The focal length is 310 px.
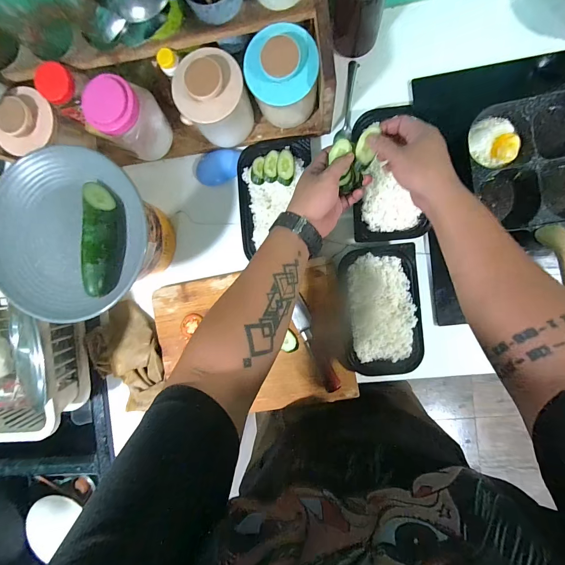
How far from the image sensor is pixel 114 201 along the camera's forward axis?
0.432 metres

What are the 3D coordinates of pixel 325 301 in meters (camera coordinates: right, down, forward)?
(0.079, 0.034, 0.554)

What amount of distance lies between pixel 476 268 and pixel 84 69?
2.037 ft

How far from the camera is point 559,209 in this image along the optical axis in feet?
1.602

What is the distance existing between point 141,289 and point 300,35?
1.661 ft

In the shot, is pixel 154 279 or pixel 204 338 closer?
pixel 204 338

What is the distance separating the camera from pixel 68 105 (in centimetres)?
48.7

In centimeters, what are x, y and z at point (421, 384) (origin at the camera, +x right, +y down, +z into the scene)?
(66.3, 48.5, 145.5)

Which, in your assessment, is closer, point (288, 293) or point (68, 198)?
point (288, 293)

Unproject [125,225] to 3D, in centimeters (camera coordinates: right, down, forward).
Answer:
(-22.5, -8.2, 43.9)

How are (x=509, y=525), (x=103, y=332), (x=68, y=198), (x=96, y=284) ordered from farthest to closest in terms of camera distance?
1. (x=103, y=332)
2. (x=68, y=198)
3. (x=96, y=284)
4. (x=509, y=525)

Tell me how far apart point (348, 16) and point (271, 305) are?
49.6cm

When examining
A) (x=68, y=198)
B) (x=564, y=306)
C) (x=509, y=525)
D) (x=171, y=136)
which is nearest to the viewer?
(x=509, y=525)

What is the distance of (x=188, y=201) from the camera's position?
0.592 m

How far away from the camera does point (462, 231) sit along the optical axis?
354 mm

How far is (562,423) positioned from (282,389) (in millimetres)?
392

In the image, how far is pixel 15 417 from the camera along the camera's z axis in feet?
1.885

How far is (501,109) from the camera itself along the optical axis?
1.628 ft

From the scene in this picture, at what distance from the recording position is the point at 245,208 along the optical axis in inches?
22.00

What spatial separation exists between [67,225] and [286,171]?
35.7cm

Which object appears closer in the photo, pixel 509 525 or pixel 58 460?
pixel 509 525

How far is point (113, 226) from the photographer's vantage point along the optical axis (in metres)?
0.430

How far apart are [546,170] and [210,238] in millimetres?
591
